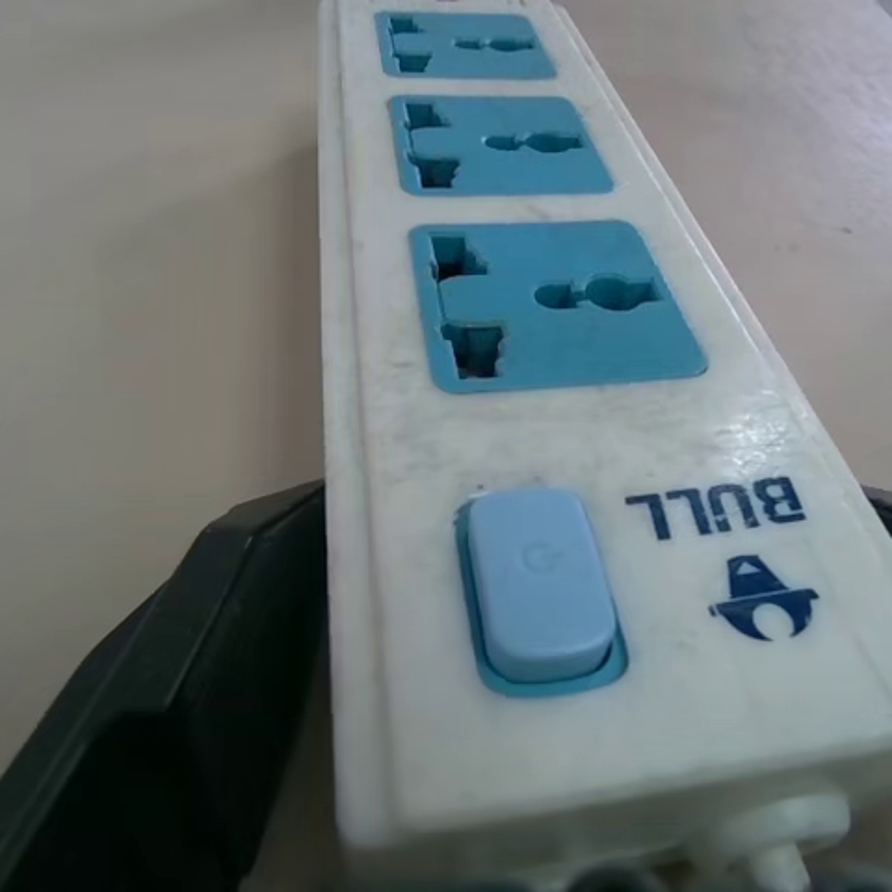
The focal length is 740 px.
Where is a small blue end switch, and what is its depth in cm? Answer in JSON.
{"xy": [549, 617], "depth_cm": 6.2}
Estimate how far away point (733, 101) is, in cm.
20.3
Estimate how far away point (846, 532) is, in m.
0.072
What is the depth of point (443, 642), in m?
0.063
